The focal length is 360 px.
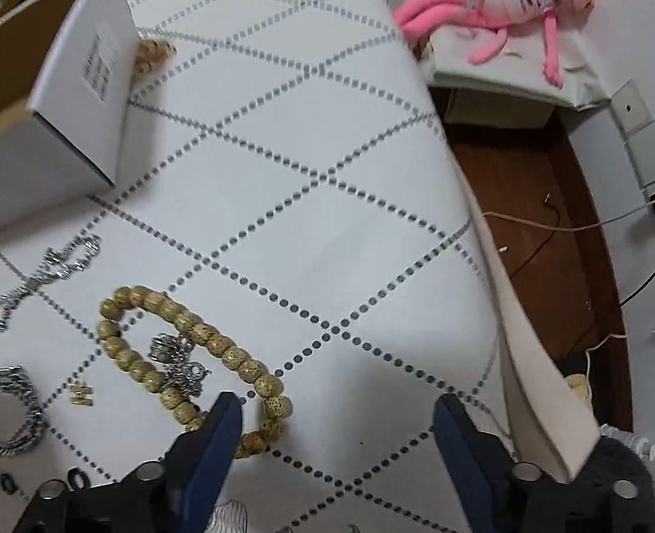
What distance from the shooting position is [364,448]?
5.33 inches

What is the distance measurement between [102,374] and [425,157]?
0.18 m

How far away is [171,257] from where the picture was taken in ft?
0.50

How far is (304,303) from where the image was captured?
0.490 ft

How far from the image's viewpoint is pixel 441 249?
0.504 feet

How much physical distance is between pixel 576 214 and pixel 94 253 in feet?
2.59

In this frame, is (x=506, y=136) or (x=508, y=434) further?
(x=506, y=136)

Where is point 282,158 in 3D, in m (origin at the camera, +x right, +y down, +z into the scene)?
(-0.021, -0.051, 0.165)

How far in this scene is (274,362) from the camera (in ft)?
0.47

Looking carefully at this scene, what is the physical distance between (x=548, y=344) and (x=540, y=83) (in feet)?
1.57

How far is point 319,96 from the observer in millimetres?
173

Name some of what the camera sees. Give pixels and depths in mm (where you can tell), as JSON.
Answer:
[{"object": "tan wooden bead bracelet", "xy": [204, 334]}, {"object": "white dotted-diamond tablecloth", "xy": [317, 201], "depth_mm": 160}, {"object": "pink plush toy", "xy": [510, 7]}]

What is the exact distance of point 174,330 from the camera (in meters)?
0.15

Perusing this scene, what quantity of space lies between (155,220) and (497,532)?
0.17 metres

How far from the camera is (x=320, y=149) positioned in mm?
166

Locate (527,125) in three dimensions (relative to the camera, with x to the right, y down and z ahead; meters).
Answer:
(0.386, -0.287, 0.594)

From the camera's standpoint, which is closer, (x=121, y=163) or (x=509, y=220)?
(x=121, y=163)
